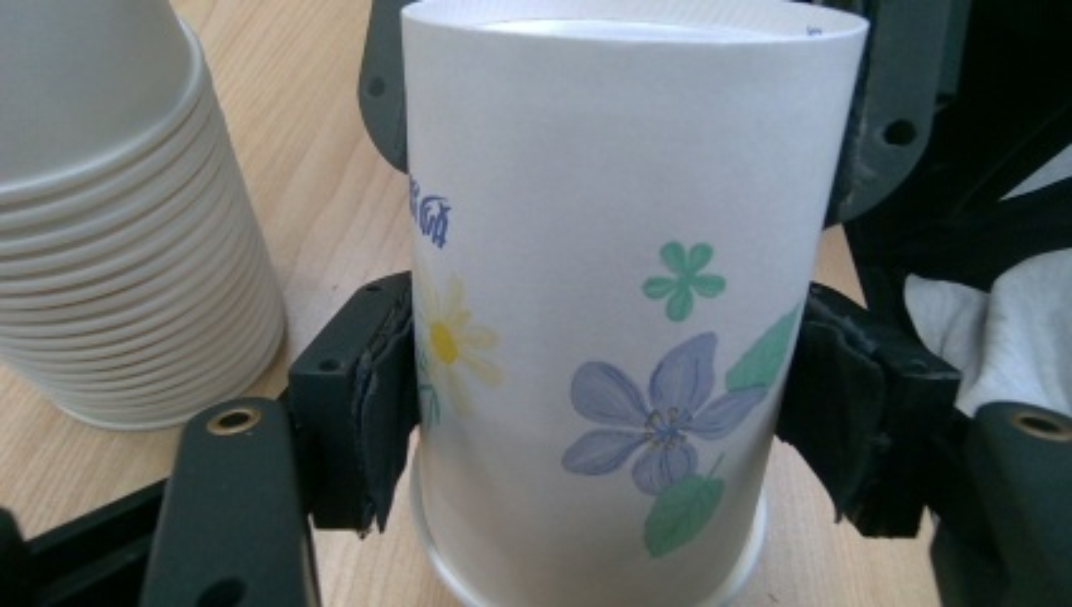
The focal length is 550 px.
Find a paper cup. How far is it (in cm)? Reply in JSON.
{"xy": [628, 125], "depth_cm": 4.5}
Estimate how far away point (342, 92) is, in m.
0.270
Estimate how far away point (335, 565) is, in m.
0.150
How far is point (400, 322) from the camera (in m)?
0.075
